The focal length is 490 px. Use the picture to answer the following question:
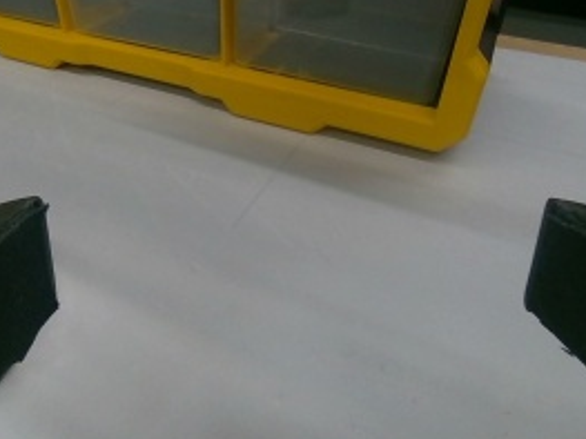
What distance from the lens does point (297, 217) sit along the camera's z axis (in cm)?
21.7

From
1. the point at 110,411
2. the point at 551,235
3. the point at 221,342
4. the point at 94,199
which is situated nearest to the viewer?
the point at 551,235

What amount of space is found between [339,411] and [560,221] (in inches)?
3.60

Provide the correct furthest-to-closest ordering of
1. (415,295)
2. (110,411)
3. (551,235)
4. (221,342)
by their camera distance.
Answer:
1. (415,295)
2. (221,342)
3. (110,411)
4. (551,235)

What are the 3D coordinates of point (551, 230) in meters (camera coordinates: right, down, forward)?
(0.044, 0.002, 0.087)

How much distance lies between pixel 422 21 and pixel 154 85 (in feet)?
0.559

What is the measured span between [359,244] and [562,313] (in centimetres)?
12.1

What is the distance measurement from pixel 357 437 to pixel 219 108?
205 mm

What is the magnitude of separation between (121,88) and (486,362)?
0.257 metres

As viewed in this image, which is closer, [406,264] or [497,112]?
[406,264]

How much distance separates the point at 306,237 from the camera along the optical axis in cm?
20.8

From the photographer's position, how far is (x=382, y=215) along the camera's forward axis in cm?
22.3

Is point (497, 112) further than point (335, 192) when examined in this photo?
Yes

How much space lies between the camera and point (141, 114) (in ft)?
0.909

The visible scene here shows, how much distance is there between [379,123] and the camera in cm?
25.0

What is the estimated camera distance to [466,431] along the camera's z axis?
0.149 meters

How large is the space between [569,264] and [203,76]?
0.230 meters

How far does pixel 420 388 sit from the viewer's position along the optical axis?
0.519 ft

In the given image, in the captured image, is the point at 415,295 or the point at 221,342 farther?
the point at 415,295

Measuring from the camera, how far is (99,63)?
299 millimetres

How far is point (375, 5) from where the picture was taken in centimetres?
22.6

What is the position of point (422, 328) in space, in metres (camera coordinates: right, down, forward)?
(0.045, 0.038, 0.176)

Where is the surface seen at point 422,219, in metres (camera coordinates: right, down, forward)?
(0.057, 0.000, 0.222)
